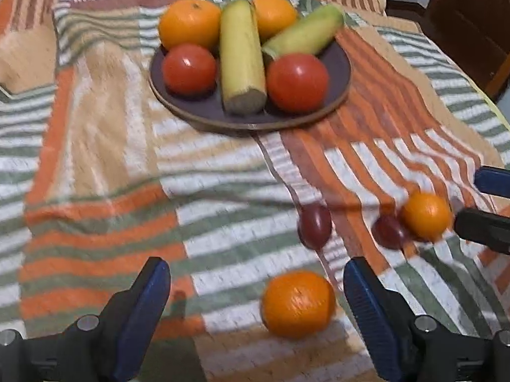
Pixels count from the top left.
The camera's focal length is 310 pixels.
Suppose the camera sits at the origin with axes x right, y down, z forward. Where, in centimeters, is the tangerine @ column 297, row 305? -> (1.8, 5.7, 13.5)
